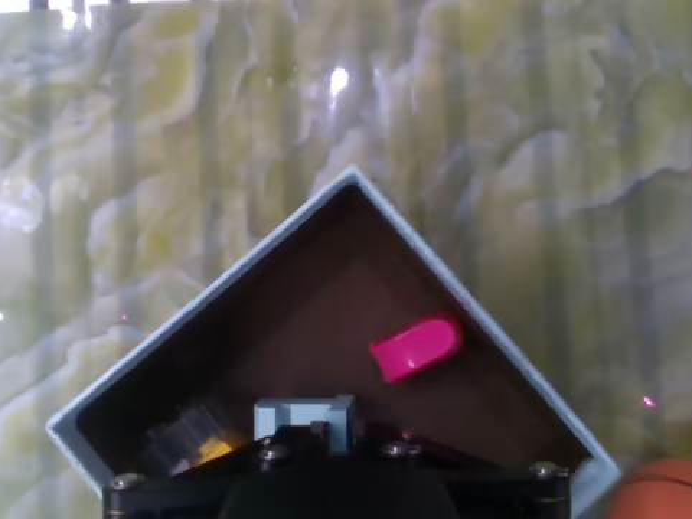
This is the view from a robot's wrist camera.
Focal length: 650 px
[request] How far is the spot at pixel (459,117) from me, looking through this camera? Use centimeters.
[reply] 31.2
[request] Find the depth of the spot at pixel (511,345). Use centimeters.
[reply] 23.4
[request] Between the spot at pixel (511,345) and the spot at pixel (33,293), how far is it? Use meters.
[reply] 0.220
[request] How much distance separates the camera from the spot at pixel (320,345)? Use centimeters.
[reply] 30.4
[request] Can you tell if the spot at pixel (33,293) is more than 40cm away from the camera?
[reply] no
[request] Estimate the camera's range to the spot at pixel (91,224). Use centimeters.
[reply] 31.0
